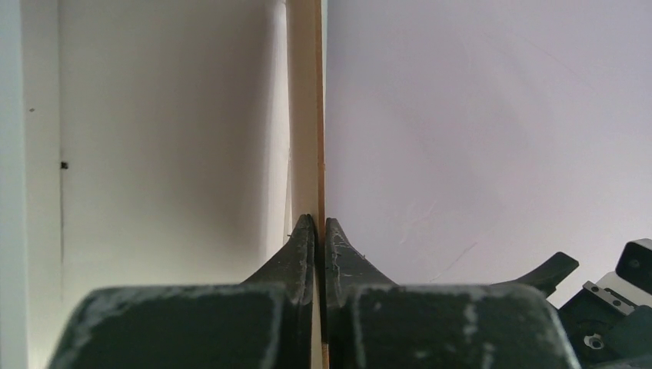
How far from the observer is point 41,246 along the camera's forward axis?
0.19 m

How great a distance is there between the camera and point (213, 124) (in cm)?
31.7

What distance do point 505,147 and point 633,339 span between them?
14.94 inches

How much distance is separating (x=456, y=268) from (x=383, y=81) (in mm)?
412

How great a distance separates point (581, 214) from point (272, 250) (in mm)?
546

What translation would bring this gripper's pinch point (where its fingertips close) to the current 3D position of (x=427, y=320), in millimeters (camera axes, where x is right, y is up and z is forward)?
(11, 5, -118)

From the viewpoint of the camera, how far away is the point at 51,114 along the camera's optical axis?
18.5 cm

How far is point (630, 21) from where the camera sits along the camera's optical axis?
0.50 metres

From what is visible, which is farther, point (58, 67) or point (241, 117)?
point (241, 117)

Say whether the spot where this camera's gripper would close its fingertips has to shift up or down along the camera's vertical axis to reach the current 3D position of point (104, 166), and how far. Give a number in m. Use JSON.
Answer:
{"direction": "up", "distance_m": 0.031}

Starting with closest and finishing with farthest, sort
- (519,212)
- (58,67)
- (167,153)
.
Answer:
(58,67) < (167,153) < (519,212)

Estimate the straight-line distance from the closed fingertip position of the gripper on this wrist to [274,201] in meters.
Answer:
0.31

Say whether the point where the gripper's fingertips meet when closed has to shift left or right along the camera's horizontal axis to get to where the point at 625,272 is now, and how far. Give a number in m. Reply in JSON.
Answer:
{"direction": "right", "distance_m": 0.297}

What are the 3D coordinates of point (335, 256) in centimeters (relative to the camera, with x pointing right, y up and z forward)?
(0.2, -2.1, 9.7)

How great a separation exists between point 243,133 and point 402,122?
37.8 centimetres

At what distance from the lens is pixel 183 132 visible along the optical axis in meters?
0.28

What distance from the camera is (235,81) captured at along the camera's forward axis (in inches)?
13.53

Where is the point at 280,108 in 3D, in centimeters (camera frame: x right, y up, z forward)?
(-6.3, 10.3, 44.2)

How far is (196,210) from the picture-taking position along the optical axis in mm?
308

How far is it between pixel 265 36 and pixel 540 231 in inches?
23.05

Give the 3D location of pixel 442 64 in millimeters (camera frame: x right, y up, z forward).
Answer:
(210, 223, 602)

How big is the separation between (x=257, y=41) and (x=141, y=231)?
0.790 feet

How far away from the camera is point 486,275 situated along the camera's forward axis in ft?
2.19

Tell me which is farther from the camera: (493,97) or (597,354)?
(493,97)

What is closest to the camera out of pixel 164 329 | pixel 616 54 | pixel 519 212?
pixel 164 329

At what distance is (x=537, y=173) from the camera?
594mm

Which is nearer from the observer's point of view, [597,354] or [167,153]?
[167,153]
